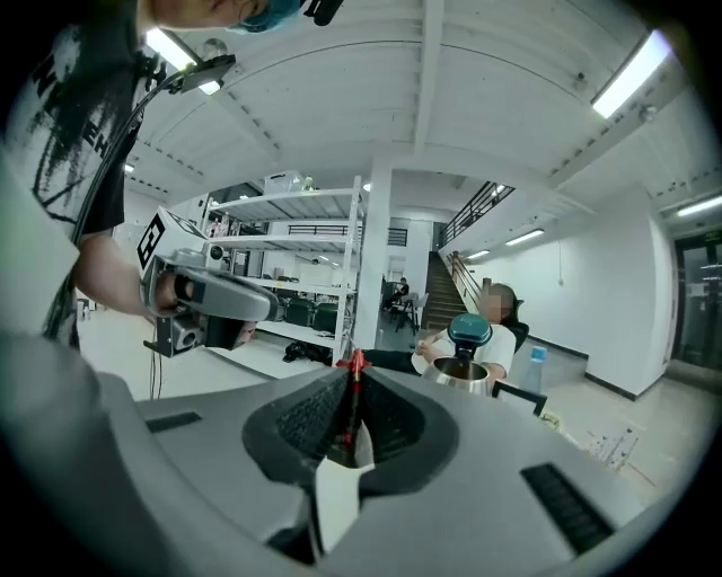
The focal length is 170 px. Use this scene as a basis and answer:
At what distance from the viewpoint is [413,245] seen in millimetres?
3851

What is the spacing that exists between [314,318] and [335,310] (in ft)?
0.773

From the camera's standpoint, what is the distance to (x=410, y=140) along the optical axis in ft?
5.498

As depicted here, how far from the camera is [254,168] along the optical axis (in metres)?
2.159

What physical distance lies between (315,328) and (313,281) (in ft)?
1.734

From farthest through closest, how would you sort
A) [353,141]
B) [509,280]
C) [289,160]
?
1. [509,280]
2. [289,160]
3. [353,141]

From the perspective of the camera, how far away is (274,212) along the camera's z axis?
1876mm

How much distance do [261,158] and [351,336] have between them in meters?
2.973

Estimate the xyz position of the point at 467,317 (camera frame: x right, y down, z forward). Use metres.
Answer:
(0.229, 0.067, 0.324)

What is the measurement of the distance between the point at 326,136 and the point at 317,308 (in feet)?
6.998

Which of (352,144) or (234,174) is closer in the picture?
(352,144)

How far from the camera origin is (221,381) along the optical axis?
1.300 metres

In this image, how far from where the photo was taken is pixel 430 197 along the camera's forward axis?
233.12 inches

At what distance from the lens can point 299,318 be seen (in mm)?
1628

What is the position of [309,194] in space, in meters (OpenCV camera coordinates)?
(-0.448, -0.820, 1.389)

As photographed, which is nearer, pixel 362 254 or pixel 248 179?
pixel 362 254

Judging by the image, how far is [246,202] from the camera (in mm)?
1551

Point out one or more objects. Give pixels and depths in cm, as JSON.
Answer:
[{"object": "kettle", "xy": [460, 371], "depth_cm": 26.0}]
